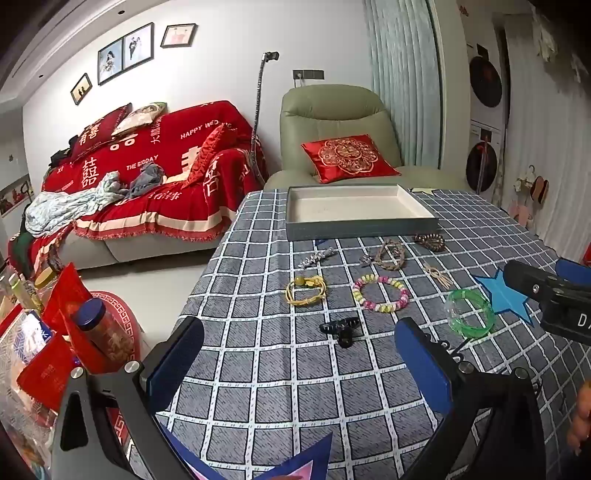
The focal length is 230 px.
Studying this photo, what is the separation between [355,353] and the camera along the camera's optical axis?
0.206 meters

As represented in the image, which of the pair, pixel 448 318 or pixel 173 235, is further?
pixel 173 235

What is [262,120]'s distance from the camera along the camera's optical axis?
160.1 cm

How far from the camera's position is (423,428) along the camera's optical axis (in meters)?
0.126

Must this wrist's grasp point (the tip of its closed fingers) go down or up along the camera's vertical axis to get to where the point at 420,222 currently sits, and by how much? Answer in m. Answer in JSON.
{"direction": "up", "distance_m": 0.089}

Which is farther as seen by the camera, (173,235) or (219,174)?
(173,235)

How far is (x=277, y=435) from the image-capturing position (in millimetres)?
142

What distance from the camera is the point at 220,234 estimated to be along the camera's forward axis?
40.42 inches

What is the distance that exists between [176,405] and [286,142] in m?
1.396

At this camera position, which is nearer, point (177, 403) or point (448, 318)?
point (177, 403)

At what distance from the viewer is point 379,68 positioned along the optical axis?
1.263 metres

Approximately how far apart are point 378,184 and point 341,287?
1.205 ft

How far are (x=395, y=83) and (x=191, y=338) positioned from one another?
5.835ft

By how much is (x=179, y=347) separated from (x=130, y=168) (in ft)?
6.194

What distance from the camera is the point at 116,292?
109.3 centimetres

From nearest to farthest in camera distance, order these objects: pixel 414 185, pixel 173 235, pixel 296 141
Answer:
pixel 414 185 < pixel 173 235 < pixel 296 141

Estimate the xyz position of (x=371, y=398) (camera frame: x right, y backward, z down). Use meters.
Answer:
(0.064, -0.163, 0.128)

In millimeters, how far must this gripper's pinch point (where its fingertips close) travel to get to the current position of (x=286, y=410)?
107

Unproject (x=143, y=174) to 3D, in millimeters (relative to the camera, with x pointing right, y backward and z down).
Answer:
(-1056, -1230, -534)

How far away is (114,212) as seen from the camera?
99.3 cm

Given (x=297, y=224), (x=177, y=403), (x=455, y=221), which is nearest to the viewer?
(x=177, y=403)

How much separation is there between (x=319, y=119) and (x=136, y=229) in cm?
125.2

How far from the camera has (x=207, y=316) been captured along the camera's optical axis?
257mm

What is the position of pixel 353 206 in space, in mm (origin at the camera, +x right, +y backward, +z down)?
(125, -500, -104)

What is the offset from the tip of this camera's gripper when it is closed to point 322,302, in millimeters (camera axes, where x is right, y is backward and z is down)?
(30, -140, 26)

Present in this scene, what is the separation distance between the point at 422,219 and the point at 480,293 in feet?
0.569

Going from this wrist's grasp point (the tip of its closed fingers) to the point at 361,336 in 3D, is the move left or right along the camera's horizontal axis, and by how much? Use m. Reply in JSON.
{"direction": "right", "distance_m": 0.068}
